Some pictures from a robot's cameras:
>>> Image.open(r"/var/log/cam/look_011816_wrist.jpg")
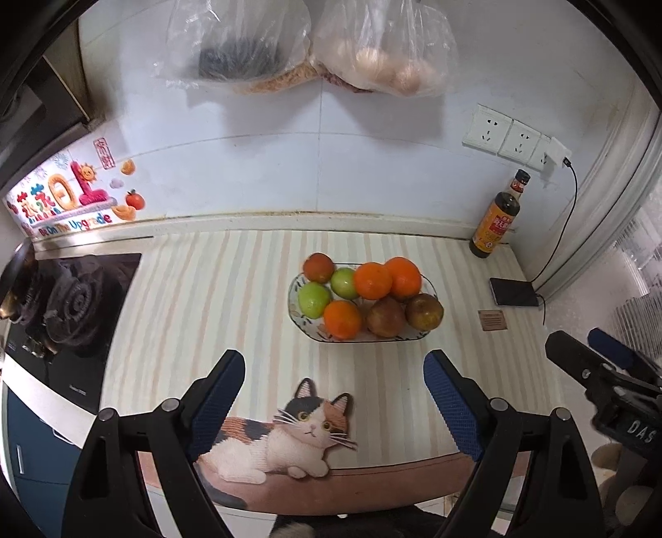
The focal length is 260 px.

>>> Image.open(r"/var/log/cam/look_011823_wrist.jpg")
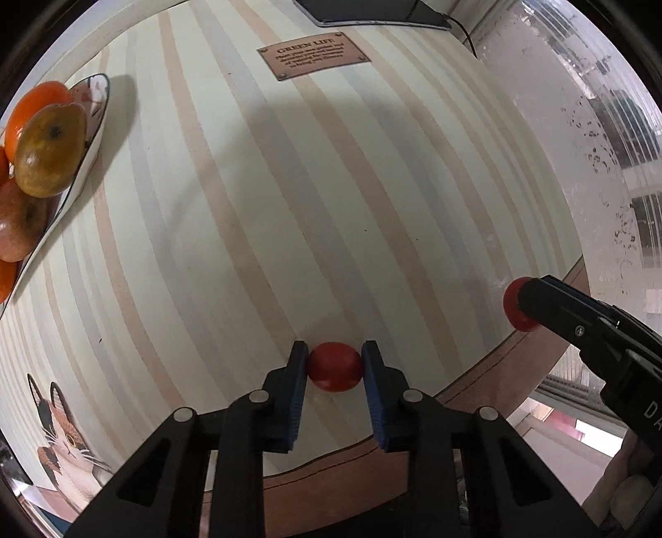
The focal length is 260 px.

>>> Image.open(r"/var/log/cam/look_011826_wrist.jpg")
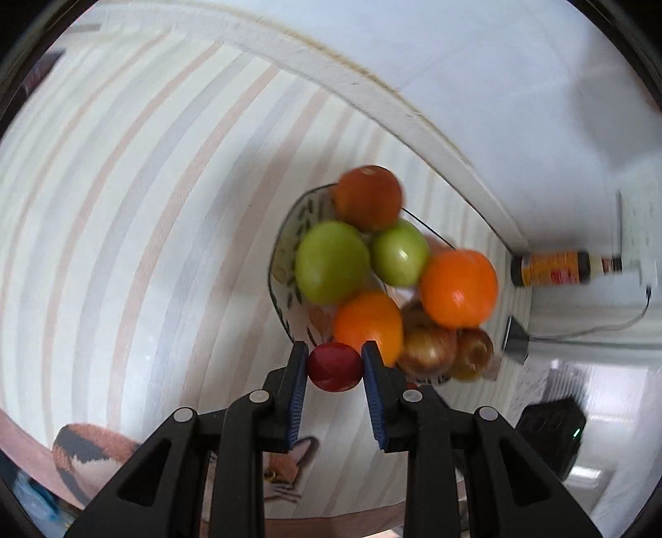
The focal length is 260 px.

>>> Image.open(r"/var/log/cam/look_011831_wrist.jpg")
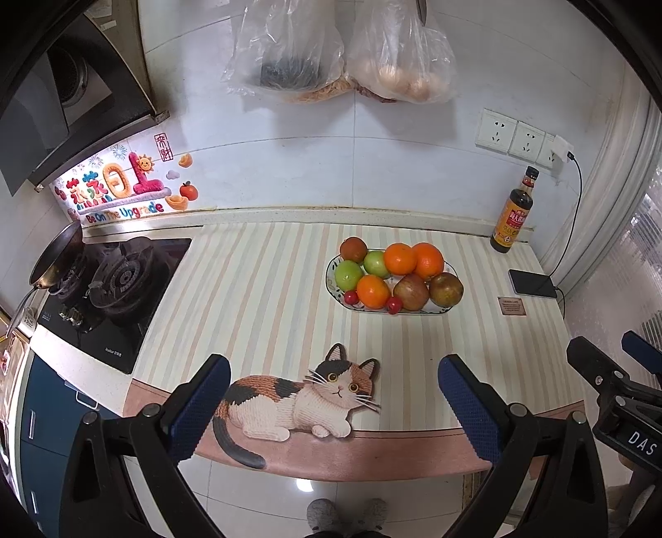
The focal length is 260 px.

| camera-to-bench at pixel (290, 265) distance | 56.1cm. |
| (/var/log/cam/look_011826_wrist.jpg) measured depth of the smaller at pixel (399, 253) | 19.2cm. |
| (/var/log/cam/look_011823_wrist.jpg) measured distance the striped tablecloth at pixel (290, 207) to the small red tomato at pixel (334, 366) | 8.2cm. |
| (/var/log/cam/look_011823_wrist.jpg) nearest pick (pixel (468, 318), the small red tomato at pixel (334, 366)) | The small red tomato at pixel (334, 366). |
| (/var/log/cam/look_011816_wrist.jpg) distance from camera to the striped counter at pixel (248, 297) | 46.6cm. |
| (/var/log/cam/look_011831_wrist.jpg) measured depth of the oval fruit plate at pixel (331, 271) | 51.6cm. |
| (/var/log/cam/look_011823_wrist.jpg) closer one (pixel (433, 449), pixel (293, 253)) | Pixel (433, 449). |
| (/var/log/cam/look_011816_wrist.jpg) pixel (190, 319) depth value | 42.9cm. |
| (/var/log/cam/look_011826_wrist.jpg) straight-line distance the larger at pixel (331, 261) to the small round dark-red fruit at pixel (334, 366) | 7.6cm. |
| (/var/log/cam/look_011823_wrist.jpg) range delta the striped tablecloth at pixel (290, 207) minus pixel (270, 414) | 5.6cm. |
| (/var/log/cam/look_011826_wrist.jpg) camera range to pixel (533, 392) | 47.6cm. |
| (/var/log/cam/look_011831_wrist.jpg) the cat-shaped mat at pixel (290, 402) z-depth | 37.9cm. |
